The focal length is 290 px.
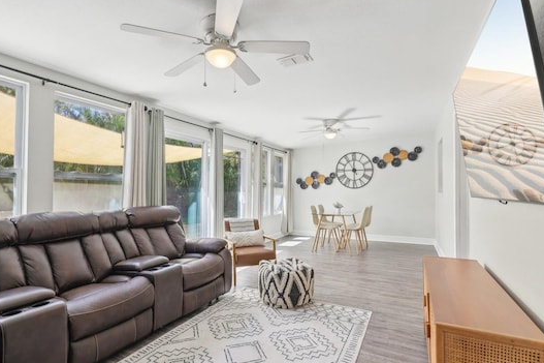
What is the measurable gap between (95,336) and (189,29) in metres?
2.35

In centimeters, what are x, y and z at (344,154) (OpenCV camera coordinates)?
(187, -68, 761)

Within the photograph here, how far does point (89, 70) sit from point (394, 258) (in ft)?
17.6

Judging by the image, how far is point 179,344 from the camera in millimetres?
2278

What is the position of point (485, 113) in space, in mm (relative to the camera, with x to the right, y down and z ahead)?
(1142, -361, 1593)

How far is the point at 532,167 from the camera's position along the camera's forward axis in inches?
47.8

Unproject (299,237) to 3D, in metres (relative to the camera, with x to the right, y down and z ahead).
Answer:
(0.73, 1.49, 7.65)

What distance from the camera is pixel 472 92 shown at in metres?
1.77

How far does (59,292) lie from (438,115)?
561cm

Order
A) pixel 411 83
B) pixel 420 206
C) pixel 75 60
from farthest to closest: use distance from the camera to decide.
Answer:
1. pixel 420 206
2. pixel 411 83
3. pixel 75 60

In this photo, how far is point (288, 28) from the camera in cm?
224

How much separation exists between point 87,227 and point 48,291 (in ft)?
2.99

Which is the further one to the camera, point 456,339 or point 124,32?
point 124,32

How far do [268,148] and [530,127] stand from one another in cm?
636

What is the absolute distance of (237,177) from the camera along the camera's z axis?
6356mm

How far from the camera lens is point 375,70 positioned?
3.03 meters

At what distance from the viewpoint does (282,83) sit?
3.38m

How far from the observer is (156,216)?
344 cm

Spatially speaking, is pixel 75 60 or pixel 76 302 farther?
pixel 75 60

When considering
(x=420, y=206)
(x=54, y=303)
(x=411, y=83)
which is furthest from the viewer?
(x=420, y=206)

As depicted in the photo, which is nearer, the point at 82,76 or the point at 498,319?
the point at 498,319

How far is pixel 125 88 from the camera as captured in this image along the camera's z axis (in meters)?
3.54

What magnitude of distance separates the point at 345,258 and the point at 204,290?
3.10m
